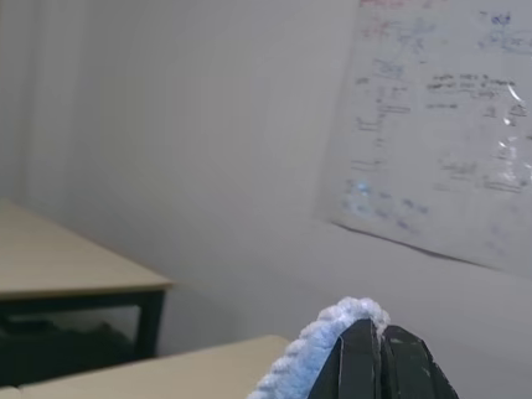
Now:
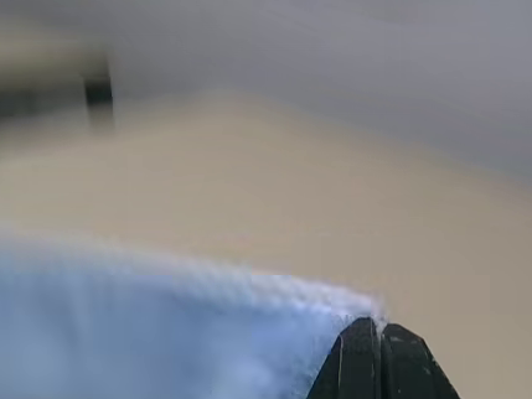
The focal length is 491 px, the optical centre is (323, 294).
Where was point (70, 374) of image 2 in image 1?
out of view
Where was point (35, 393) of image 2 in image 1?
out of view
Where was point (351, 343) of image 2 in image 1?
on the gripper
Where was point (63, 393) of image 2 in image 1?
out of view
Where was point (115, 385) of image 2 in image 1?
out of view
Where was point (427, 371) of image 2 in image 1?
on the gripper
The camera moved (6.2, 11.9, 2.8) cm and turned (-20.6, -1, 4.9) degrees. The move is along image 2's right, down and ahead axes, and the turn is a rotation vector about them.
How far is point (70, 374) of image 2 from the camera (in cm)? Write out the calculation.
In image 1: out of view, so can't triangulate
Estimated depth ≈ 20.7 cm
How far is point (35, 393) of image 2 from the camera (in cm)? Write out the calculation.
In image 1: out of view, so can't triangulate
Estimated depth ≈ 20.7 cm
